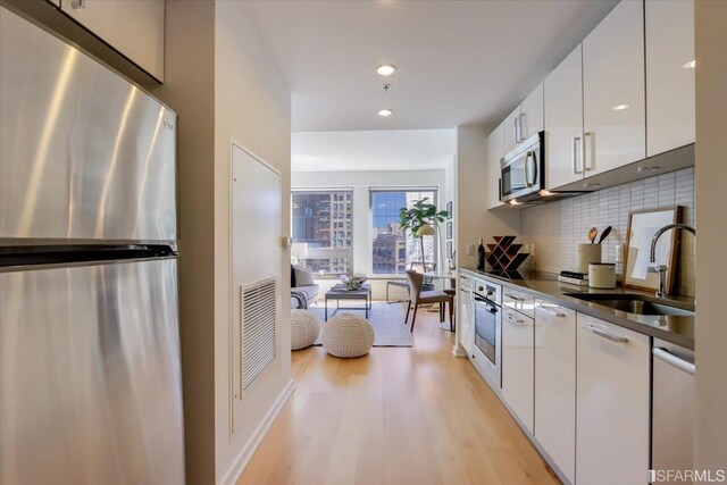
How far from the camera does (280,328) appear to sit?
247 centimetres

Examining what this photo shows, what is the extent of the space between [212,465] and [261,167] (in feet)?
5.11

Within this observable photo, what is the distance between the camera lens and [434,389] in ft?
9.00

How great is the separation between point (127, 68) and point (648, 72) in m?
2.14

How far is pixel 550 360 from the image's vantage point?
5.53 ft

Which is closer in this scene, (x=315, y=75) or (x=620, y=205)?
(x=620, y=205)

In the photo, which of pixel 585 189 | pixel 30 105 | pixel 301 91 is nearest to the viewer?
pixel 30 105

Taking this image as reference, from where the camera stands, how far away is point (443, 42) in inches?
83.0

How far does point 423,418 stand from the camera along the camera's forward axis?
228 centimetres

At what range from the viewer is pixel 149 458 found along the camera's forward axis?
3.54ft

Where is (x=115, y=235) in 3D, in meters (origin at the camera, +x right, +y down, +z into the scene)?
(-0.70, -0.02, 0.97)

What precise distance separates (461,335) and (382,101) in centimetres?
239

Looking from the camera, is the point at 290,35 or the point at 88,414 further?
the point at 290,35

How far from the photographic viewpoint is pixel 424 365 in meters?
3.27

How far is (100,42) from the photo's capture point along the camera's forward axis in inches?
48.5

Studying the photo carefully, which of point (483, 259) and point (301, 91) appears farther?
point (483, 259)

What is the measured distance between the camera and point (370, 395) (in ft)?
8.57

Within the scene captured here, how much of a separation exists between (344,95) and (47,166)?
2.44 meters

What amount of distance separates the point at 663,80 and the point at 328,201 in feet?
20.0

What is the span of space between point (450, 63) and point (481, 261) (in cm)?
182

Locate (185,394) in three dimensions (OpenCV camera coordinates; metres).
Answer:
(-0.79, 0.67, 1.51)

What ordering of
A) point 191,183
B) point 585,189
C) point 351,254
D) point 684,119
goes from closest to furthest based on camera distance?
point 684,119 → point 191,183 → point 585,189 → point 351,254

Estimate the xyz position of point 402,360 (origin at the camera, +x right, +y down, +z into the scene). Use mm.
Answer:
(389, 1173, 3389)
